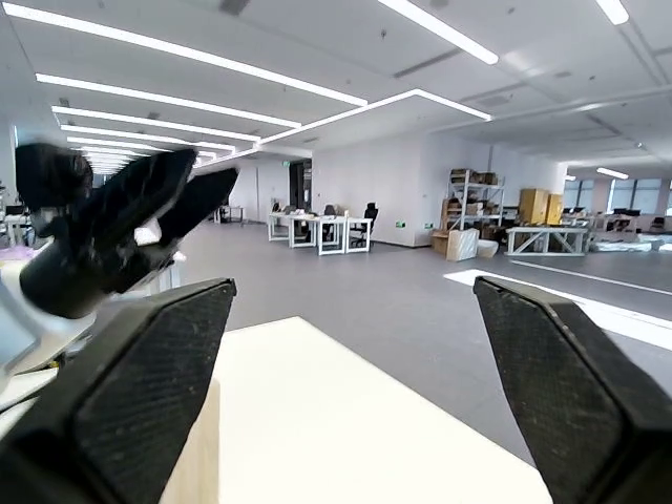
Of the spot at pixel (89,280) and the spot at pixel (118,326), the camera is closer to the spot at pixel (118,326).
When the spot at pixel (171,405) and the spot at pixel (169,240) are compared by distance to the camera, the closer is the spot at pixel (171,405).
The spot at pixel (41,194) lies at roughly 0.201 m from the camera.
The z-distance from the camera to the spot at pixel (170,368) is 0.070 m.
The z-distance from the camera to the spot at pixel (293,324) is 0.915 m.
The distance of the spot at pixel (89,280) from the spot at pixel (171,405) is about 0.197 m.
